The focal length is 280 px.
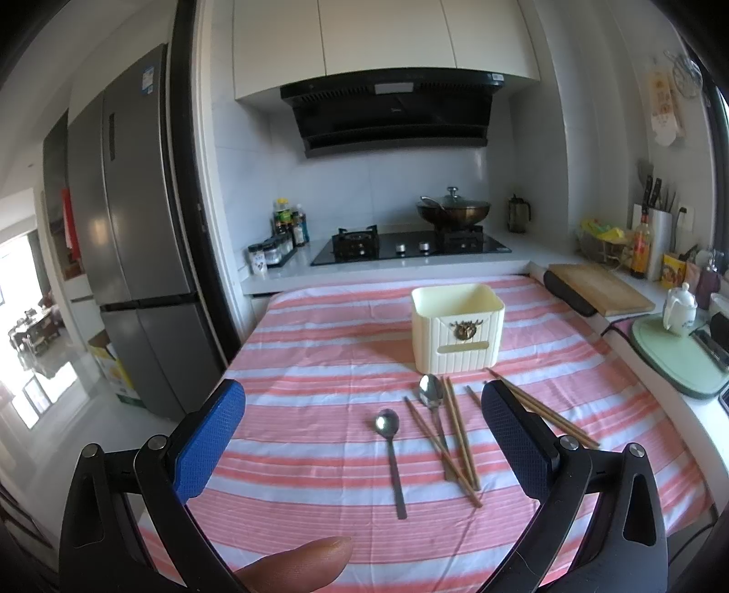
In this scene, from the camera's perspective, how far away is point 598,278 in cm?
59.8

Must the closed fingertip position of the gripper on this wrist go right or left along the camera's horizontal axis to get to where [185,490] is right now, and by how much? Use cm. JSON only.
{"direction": "left", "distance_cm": 5.2}

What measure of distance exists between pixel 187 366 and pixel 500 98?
200.7cm

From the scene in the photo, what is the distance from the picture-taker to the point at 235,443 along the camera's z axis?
1.247 ft

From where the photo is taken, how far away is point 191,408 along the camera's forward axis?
46.79 inches

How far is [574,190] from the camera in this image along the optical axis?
785 mm

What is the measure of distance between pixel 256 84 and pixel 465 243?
41.60 inches

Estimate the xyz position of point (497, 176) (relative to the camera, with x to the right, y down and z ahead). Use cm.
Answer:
(69.7, -64.8, 122.6)

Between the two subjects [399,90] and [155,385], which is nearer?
[399,90]

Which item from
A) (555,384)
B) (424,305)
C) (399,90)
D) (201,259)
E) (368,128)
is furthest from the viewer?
(368,128)

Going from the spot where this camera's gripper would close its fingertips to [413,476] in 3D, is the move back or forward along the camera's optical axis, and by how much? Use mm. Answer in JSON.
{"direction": "forward", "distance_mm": 183}

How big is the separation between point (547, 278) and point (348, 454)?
73.2 cm

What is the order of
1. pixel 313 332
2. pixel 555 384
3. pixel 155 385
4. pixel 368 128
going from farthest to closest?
pixel 155 385 → pixel 368 128 → pixel 313 332 → pixel 555 384

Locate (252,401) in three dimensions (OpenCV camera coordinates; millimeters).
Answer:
(-202, 183, 472)

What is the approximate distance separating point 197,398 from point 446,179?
163.9cm

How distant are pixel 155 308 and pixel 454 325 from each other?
3.759 ft

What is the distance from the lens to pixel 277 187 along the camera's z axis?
132.0 cm

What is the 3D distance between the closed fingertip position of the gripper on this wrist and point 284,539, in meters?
0.284

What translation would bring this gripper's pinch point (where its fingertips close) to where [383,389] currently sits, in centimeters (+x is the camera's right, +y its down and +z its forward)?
(3.8, 11.8, 34.6)

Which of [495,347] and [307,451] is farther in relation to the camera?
[495,347]

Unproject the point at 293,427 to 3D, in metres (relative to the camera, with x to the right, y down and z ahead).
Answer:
(-0.111, 0.202, 0.413)

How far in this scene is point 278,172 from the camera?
129.1 cm

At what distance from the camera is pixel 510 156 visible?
117.0cm

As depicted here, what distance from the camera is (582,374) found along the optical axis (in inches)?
15.89

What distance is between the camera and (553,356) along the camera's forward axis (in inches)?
18.55

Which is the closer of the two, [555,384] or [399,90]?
[555,384]

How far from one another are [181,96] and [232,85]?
269 mm
